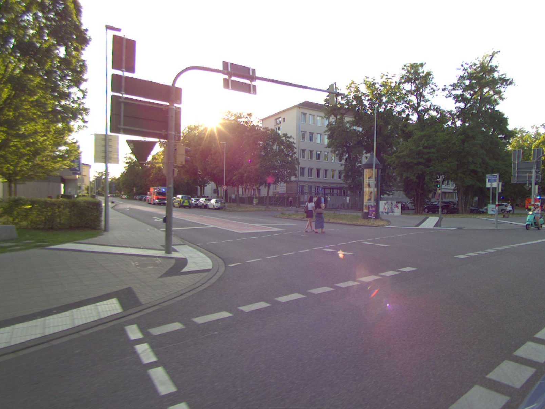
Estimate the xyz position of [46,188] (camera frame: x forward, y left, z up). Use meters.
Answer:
(44.52, 28.67, 1.96)

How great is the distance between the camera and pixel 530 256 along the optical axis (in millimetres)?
8779

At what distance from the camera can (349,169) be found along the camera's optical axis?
1945 inches

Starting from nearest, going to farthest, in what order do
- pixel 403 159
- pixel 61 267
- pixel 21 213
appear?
pixel 61 267 → pixel 21 213 → pixel 403 159

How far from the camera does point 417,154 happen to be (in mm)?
36518

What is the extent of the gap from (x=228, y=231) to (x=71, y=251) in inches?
301

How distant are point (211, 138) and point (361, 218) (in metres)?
39.0

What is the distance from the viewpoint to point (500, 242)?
1206 cm

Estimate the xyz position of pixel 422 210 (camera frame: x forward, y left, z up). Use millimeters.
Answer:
(39026, -17770, -625)

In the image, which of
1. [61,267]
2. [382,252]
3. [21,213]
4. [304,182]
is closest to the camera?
[61,267]

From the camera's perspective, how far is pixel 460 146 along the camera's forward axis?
3400 cm

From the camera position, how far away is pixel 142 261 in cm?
829

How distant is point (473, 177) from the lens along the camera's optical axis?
116ft

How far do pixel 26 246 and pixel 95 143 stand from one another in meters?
6.46

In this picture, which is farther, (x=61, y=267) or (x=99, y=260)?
(x=99, y=260)

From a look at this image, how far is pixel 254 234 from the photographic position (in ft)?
48.5

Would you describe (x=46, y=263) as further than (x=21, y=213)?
No

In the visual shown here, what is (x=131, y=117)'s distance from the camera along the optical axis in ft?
31.2

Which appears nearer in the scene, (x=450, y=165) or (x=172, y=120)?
(x=172, y=120)

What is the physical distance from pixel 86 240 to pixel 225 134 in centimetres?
4059

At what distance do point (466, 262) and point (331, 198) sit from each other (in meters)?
45.1

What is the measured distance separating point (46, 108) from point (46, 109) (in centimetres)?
211

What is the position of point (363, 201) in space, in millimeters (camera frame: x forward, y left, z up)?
(27588, -7552, 260)
